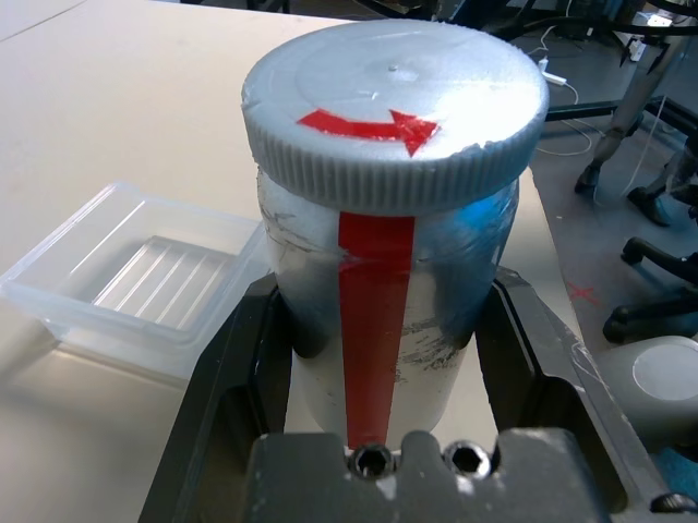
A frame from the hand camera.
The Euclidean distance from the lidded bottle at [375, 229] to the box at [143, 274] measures 8.6 in.
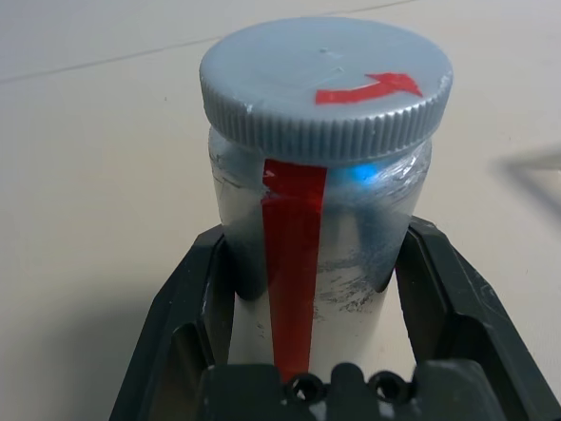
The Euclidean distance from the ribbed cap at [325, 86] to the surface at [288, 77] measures 0.3 in.
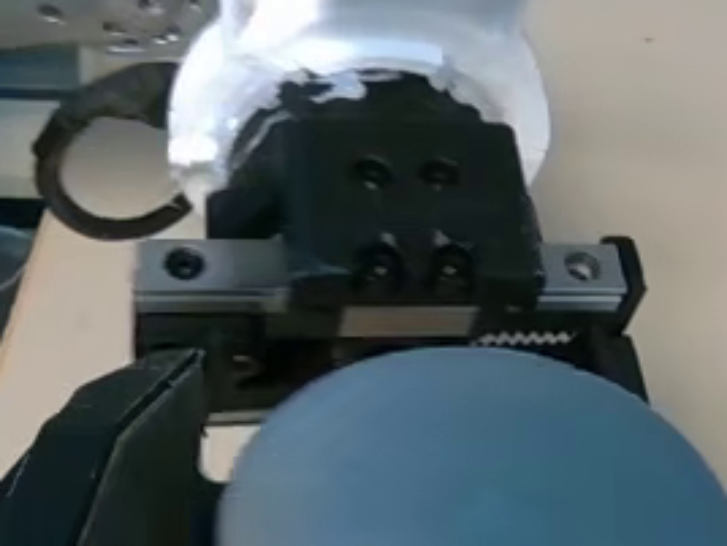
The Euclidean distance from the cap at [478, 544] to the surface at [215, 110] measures 4.1 in.
